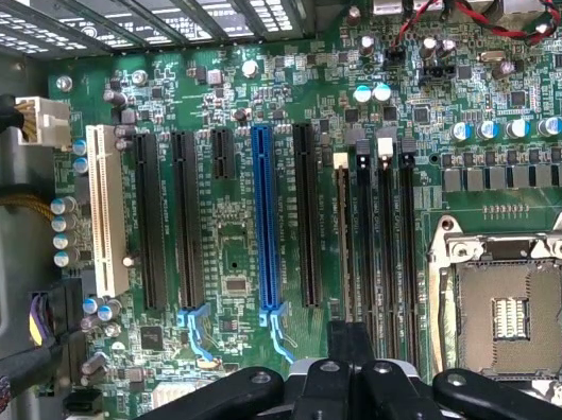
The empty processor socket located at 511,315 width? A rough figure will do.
0.05 metres
